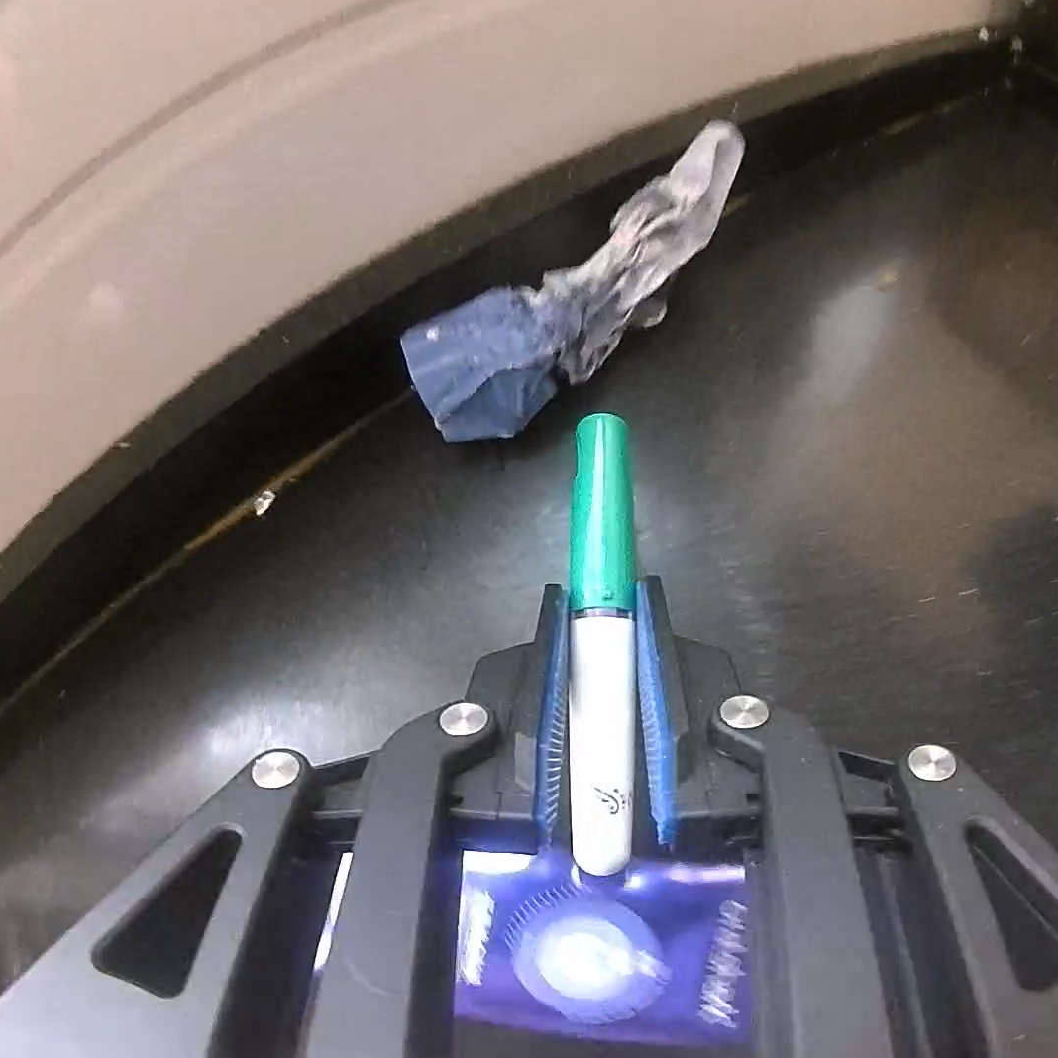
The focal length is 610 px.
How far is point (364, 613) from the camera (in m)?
0.154
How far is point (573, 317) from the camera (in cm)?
16.1
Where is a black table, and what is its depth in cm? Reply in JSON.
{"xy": [940, 501], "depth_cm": 15.6}
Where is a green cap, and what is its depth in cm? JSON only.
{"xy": [600, 561], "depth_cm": 12.3}
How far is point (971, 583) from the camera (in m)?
0.143
